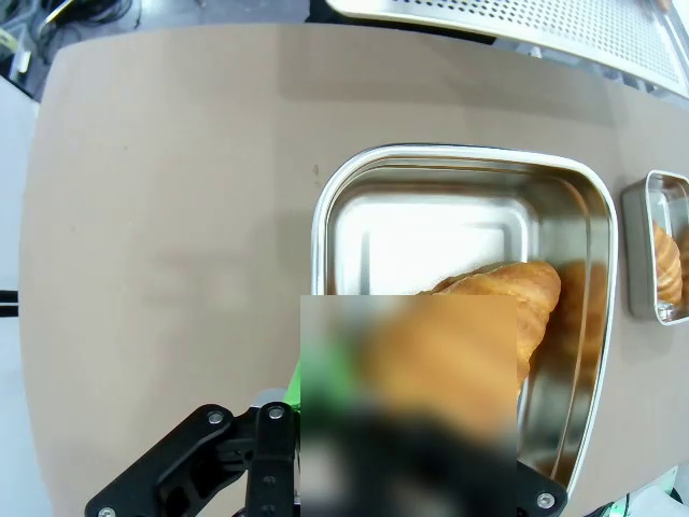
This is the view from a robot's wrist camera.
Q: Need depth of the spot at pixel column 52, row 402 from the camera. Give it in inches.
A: 12.0 inches
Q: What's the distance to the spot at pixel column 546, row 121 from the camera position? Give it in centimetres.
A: 38.9 centimetres
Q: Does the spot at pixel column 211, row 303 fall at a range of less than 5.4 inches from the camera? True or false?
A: False
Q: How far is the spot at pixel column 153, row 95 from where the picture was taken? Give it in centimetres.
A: 33.5 centimetres
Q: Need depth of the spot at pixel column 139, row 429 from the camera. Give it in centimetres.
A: 31.7 centimetres
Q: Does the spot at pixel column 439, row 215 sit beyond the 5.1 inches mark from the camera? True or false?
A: True
